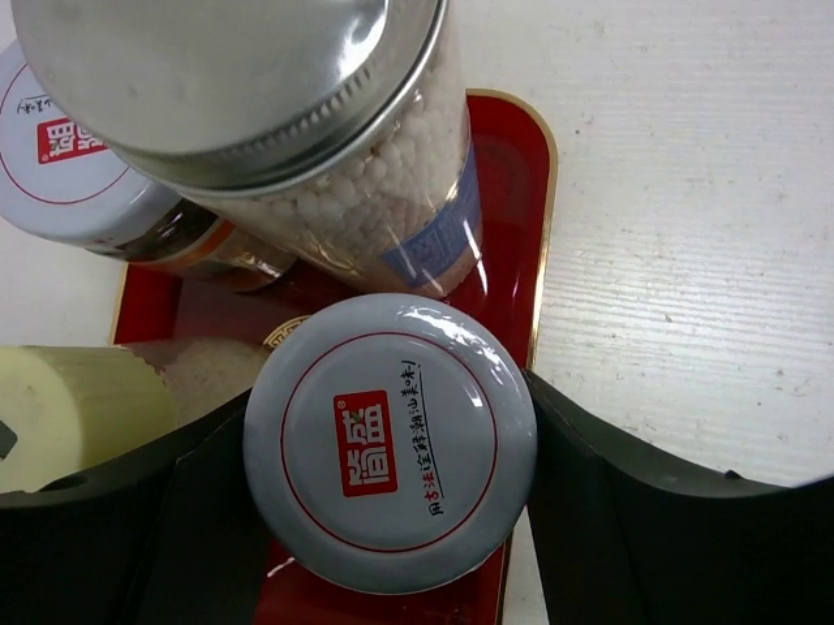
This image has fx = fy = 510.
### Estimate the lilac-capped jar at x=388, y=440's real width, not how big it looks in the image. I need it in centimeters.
Close to 5.8 centimeters.

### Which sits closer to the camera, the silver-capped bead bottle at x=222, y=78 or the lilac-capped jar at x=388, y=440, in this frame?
Closer: the silver-capped bead bottle

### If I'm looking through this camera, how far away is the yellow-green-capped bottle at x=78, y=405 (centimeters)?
Maybe 10.8 centimeters.

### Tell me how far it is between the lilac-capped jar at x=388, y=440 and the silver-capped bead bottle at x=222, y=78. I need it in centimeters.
6.7 centimeters

